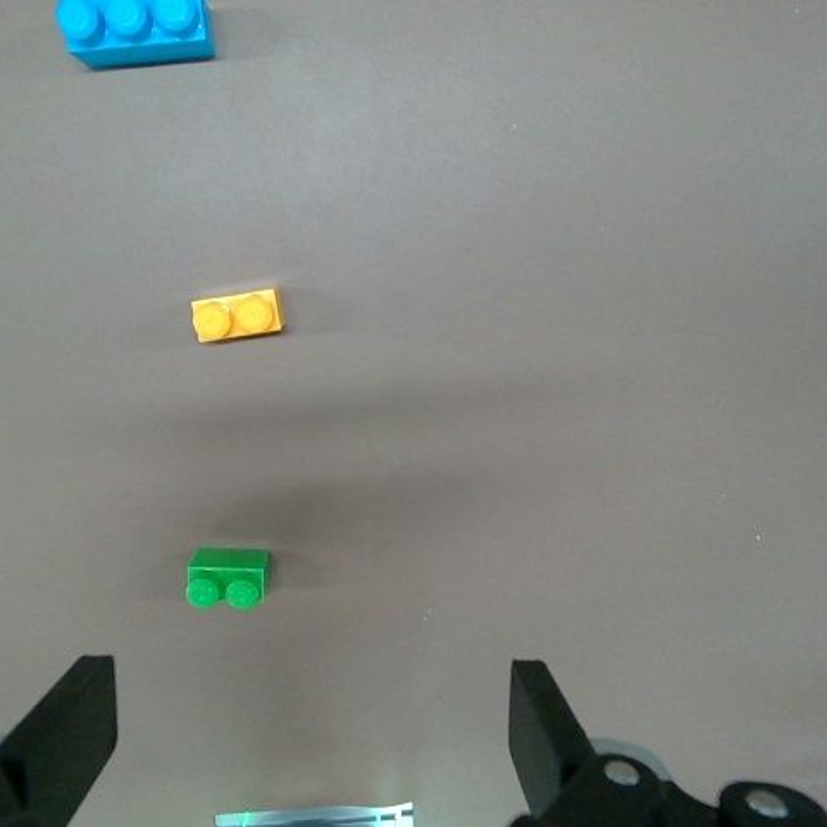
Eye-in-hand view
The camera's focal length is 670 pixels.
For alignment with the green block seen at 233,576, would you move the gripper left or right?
left
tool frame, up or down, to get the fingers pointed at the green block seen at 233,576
down
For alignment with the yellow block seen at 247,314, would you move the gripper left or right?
left
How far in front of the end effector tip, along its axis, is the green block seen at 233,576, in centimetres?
roughly 36.7 cm
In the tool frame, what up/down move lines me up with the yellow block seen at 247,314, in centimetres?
up by 11.1 cm
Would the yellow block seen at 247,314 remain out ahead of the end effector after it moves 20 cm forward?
yes
